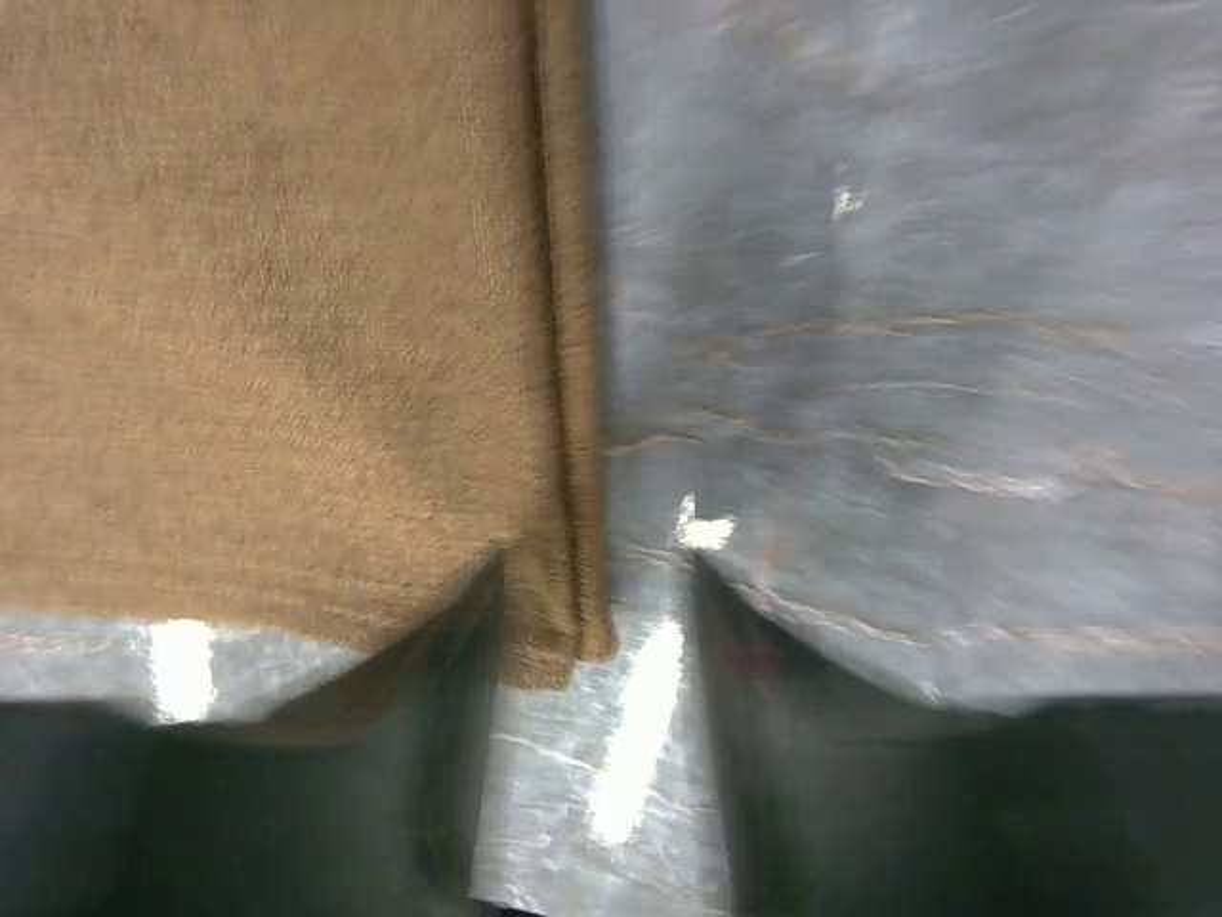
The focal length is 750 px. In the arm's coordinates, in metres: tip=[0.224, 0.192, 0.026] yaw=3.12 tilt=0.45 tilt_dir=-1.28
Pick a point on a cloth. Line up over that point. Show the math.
Cloth: at (298, 386)
Where the gripper would land: (607, 529)
Offset right in the image ≈ -0.066 m
Offset up in the image ≈ 0.031 m
Image right, in the arm's axes = (cos(yaw), sin(yaw)) = (cos(3.12), sin(3.12)) = (-1.000, 0.022)
Image up, in the arm's axes = (-sin(yaw), cos(yaw)) = (-0.022, -1.000)
Move = offset right × image right + offset up × image up = -0.066 × (-1.000, 0.022) + 0.031 × (-0.022, -1.000) = (0.065, -0.032) m
Target = tip + move = (0.224, 0.192) + (0.065, -0.032) = (0.289, 0.160) m
Distance to move = √(0.065² + (-0.032)²) = 0.072 m
Lined up already (within 0.02 m)? 0.072 ≥ 0.02, so no
